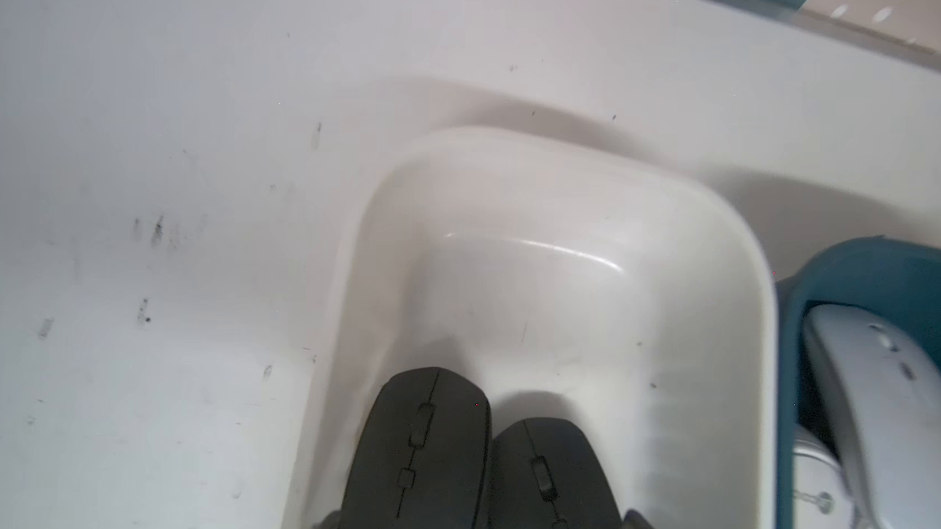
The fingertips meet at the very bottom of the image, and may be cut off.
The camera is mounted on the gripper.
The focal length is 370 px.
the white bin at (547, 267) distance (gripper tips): 0.13 metres.
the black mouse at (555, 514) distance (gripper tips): 0.08 metres.
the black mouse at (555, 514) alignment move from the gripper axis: Right 0.03 metres / down 0.05 metres.
